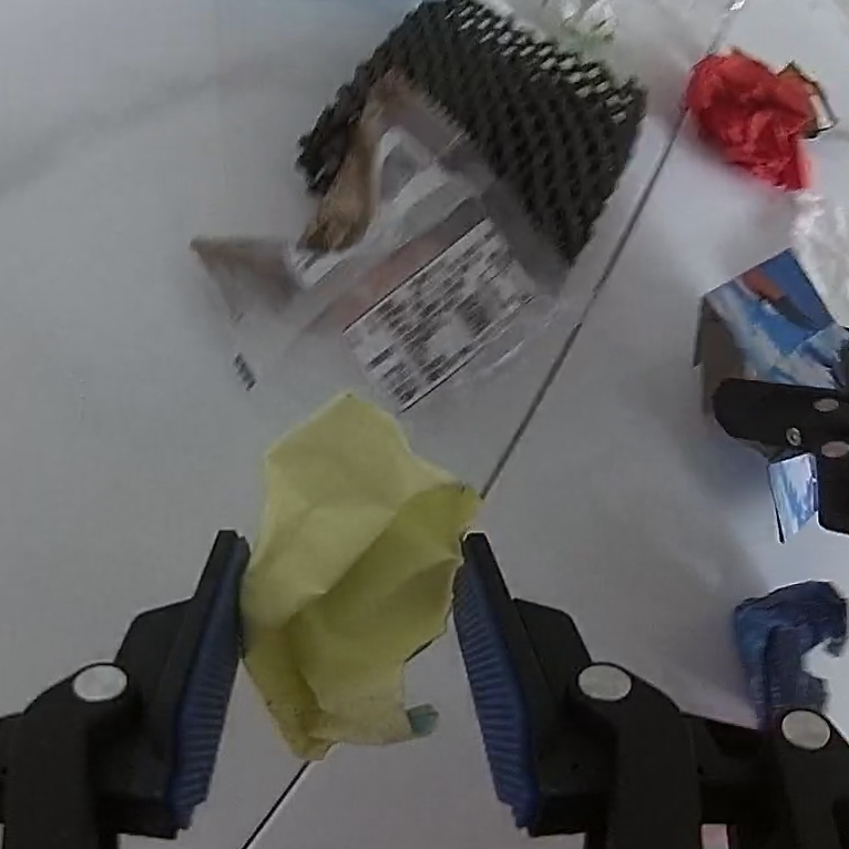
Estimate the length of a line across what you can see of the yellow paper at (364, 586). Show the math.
Actual span ≈ 3.5 cm
Endpoints: (250, 555), (449, 610)
Apparent span = √((449 − 250)² + (610 − 555)²) = 206 px
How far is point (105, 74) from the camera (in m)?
0.26
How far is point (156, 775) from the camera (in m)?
0.07
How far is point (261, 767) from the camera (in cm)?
16.3
